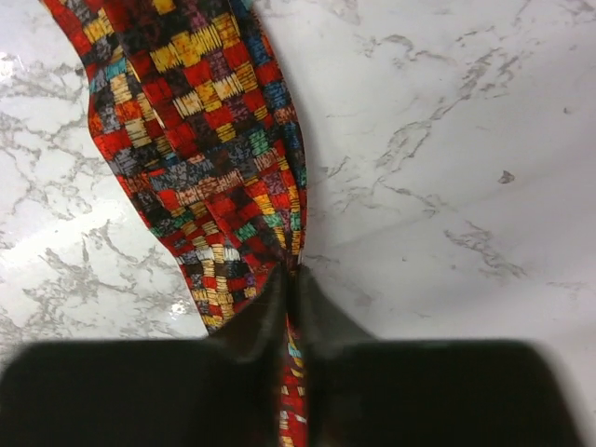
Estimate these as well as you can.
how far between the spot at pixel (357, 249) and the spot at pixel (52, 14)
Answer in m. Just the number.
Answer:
0.14
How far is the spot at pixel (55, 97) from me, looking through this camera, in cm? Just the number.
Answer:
14
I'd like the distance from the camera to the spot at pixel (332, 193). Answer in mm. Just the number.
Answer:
143
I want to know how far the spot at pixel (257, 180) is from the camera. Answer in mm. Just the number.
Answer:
127
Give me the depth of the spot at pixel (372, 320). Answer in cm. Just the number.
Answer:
17
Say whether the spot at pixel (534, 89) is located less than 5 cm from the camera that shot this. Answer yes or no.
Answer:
no
